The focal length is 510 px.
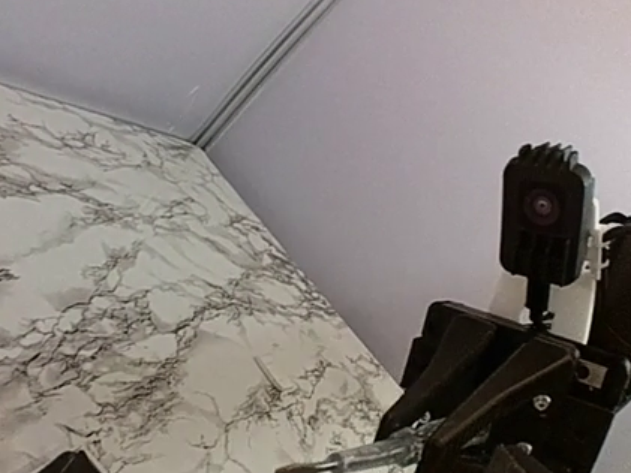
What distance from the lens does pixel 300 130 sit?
939 mm

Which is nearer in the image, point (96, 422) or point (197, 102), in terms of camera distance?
point (96, 422)

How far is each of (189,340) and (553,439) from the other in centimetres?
36.7

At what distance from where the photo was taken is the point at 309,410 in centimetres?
53.9

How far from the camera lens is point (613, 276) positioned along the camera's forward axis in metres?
0.24

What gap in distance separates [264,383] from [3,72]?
52.3 cm

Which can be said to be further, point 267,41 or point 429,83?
point 267,41

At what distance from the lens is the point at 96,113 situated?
709 millimetres

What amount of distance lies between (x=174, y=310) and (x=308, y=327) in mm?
255

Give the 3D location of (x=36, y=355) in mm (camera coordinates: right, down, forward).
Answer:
(-198, 87, 317)

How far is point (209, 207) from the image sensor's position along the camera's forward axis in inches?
30.31

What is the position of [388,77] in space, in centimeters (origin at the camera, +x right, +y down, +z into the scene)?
(13.4, -28.7, 87.8)

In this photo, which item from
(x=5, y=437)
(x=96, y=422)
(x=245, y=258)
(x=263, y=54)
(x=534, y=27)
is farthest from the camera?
(x=263, y=54)

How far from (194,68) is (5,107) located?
1.258 ft

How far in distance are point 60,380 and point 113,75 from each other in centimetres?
54.9

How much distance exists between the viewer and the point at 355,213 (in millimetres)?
887

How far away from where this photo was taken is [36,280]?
0.37 meters

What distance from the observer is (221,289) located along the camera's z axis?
0.60 meters

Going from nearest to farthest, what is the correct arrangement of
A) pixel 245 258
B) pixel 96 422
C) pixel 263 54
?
pixel 96 422 → pixel 245 258 → pixel 263 54

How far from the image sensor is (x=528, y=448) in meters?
0.18

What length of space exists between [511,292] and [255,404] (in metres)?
0.33

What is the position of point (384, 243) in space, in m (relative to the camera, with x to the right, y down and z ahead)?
(0.118, 0.012, 0.863)

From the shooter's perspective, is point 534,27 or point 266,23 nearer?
point 534,27
